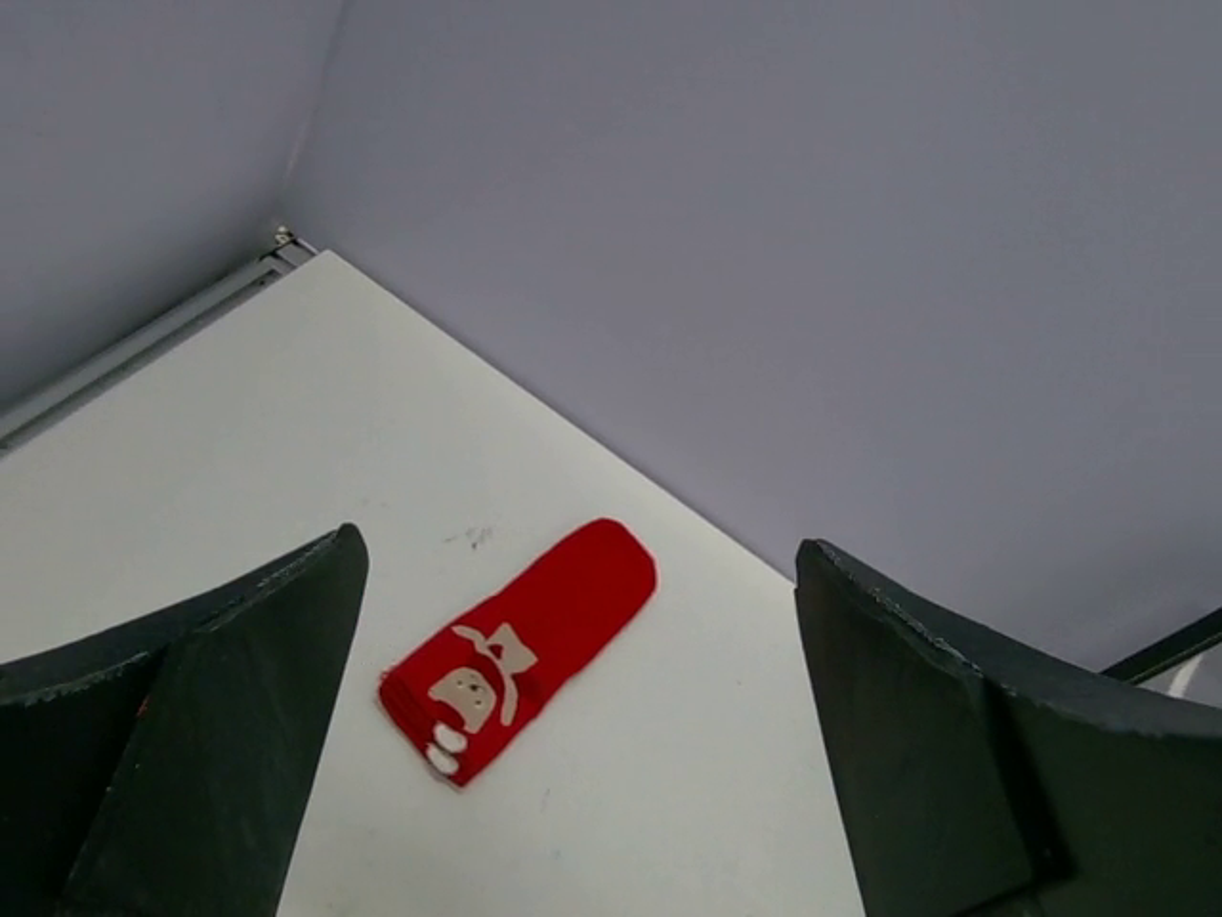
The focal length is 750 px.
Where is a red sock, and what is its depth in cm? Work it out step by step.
Position in the image: (489, 669)
Edge pixels: (487, 598), (562, 685)
Apparent size = √((562 − 487)² + (685 − 598)²) = 115 px
Real size ≈ 7.9 cm
Depth = focal length × real size ÷ apparent size = 750 × 7.9 ÷ 115 = 51.5 cm
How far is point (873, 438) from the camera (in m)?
0.61
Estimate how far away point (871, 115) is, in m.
0.48
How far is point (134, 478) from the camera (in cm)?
45.0
